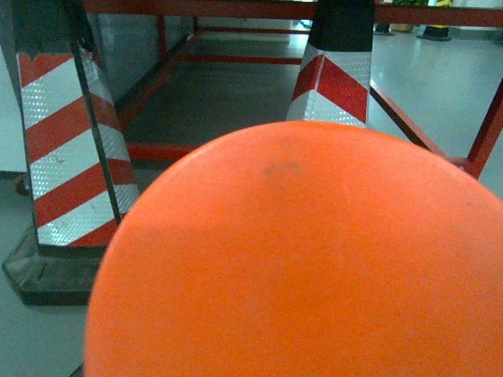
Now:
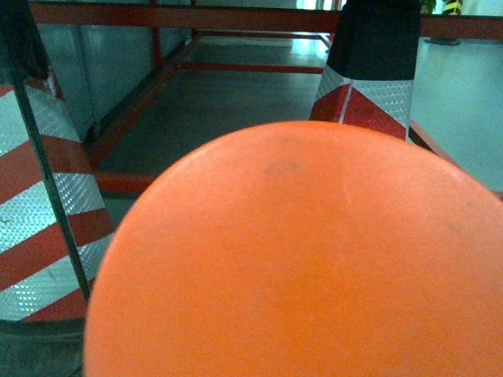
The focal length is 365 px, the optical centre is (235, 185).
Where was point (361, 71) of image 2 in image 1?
[332, 44]
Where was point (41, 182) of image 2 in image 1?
[89, 130]
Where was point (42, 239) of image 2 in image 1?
[88, 176]
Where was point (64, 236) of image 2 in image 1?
[104, 175]
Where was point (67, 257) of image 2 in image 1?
[105, 192]
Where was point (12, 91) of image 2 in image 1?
[71, 58]
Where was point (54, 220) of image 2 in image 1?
[97, 161]
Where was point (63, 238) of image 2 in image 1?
[103, 176]
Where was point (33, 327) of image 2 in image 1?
[77, 251]
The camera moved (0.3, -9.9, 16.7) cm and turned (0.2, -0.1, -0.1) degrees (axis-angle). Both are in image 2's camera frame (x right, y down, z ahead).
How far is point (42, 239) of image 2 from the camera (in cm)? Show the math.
Same point in image 1: (88, 176)
Lens distortion: small
Corrected for the turn = (88, 176) rotated by (-0.2, 0.1, 0.1) degrees = (89, 177)
Shift in y = 177 - 239 = -62 px
Pixels from centre = 177 - 185 = -8 px
Depth = (focal length * move down - pixels from centre * move ahead) / shift = (365 * (-9.9) - (-8) * 16.7) / (-62) = (-3613.5 - (-133.6)) / (-62) = -3479.9 / (-62) = 56.1 cm
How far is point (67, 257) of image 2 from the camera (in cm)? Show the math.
Same point in image 1: (105, 192)
Lens distortion: small
Corrected for the turn = (105, 192) rotated by (-0.2, 0.1, 0.1) degrees = (106, 193)
Shift in y = 193 - 257 = -64 px
Pixels from centre = 193 - 185 = 8 px
Depth = (focal length * move down - pixels from centre * move ahead) / shift = (365 * (-9.9) - 8 * 16.7) / (-64) = (-3613.5 - 133.6) / (-64) = -3747.1 / (-64) = 58.5 cm
